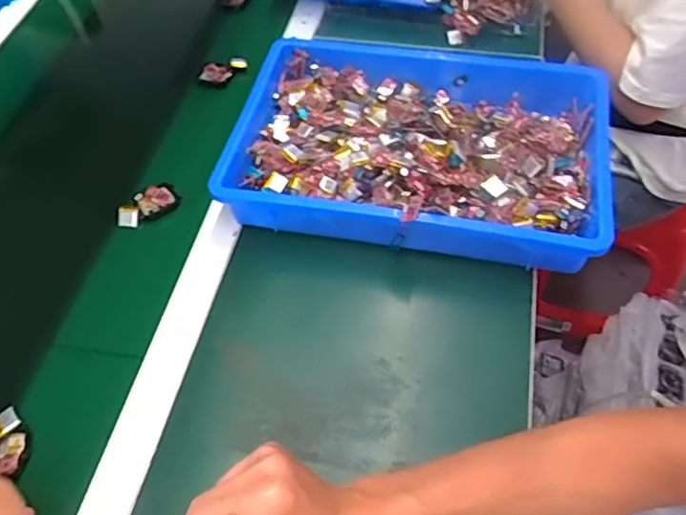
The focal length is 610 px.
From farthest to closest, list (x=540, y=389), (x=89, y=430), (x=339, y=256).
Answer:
(x=540, y=389) > (x=339, y=256) > (x=89, y=430)

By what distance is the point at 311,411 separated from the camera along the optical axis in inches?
19.94

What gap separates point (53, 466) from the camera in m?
0.494

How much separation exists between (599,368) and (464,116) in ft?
1.518

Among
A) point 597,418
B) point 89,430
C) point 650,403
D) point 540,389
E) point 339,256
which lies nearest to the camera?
point 597,418

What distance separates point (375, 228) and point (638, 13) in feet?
1.470

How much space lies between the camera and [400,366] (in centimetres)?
53.2

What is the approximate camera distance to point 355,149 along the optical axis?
23.73 inches

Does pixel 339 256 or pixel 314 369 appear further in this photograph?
pixel 339 256

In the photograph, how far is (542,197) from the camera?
1.899 ft

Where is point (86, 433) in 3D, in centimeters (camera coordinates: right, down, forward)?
(-21.7, 14.8, 51.3)

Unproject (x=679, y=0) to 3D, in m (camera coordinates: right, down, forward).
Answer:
(0.365, -0.279, 0.659)

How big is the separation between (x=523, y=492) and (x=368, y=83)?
1.579 feet

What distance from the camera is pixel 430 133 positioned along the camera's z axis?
614 mm

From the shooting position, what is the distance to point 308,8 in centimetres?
83.3

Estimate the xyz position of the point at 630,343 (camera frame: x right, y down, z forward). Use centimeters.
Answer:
(40.4, 12.0, 85.5)

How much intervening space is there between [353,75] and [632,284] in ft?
3.339

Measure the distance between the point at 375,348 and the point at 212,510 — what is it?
0.705ft

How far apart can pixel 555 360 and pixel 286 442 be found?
0.694m

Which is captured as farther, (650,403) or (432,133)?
(650,403)

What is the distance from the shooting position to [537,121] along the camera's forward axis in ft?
2.019

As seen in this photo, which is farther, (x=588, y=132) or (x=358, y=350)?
(x=588, y=132)

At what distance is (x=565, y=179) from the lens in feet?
1.972
